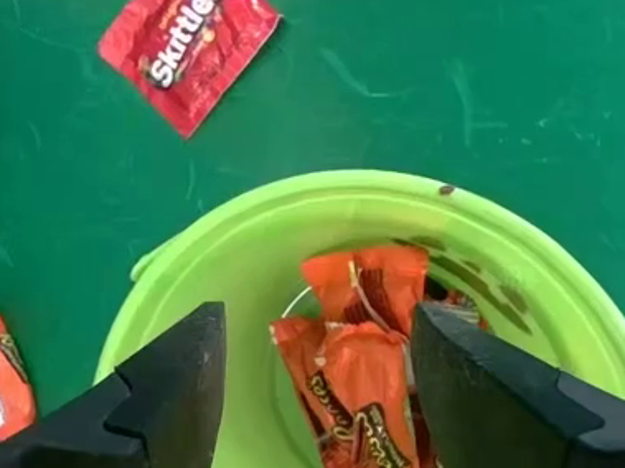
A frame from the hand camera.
Tell me the distance between the camera and the orange-wrapped candy at (365, 394).
A: 19.0 cm
B: 36.3 cm
C: 69.5 cm
D: 9.9 cm
A
Estimate, in the real 3D scene, the distance from the orange-wrapped candy at (365, 394) to the spot at pixel (126, 2).
A: 14.7 cm
B: 24.4 cm
B
Using depth, how far is the spot at pixel (188, 157) from the spot at pixel (543, 88)?
A: 11.8 cm
B: 5.6 cm
C: 8.2 cm
D: 17.1 cm
D
How far are the spot at pixel (208, 134) and the spot at pixel (581, 226) from each other?
A: 8.2 cm
B: 17.9 cm
B
I need the actual distance from the spot at pixel (582, 98) to the spot at pixel (340, 467), not the on-screen one.
A: 11.4 cm
B: 50.0 cm
C: 18.7 cm
D: 30.6 cm
C
How far does the camera sit from the spot at pixel (340, 467)?
A: 20.9 cm
B: 44.7 cm
A
